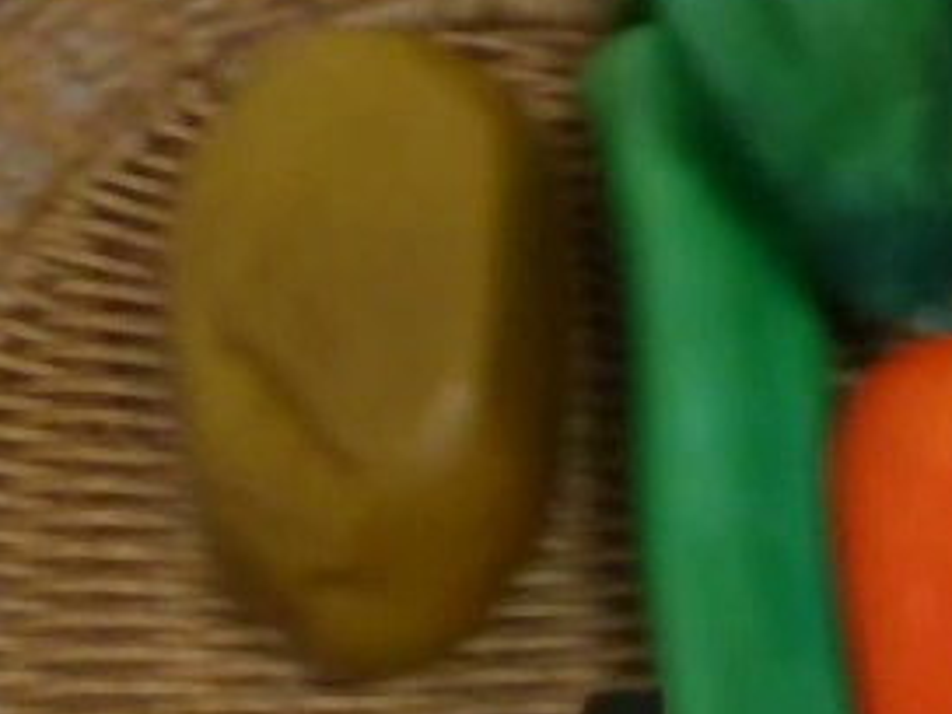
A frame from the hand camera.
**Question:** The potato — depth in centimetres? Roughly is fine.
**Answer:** 29 cm

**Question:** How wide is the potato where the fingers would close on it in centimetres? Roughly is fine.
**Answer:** 5 cm

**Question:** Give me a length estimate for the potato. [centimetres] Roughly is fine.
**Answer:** 9 cm

